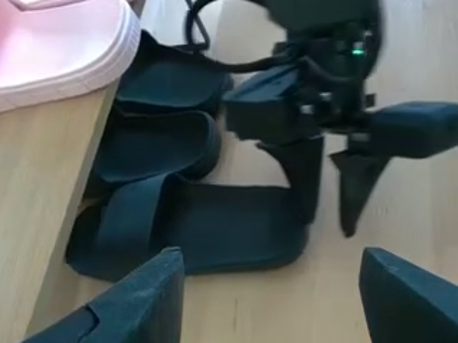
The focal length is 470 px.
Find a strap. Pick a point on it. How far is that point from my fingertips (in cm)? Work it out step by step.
Where the fingertips would meet: pixel (263, 274), depth ≈ 11.0 cm
Strap: pixel (127, 222), depth ≈ 46.8 cm
Forward = object depth - fingertip depth = 46.8 - 11.0 = 35.8 cm
Right of the fingertips ≈ -10.3 cm
Down from the fingertips ≈ 1.1 cm
Distance = √(forward² + right² + down²) = √(35.8² + (-10.3)² + 1.1²) = 37.3 cm
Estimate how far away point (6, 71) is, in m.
0.38
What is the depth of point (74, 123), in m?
0.37
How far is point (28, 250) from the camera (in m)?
0.32
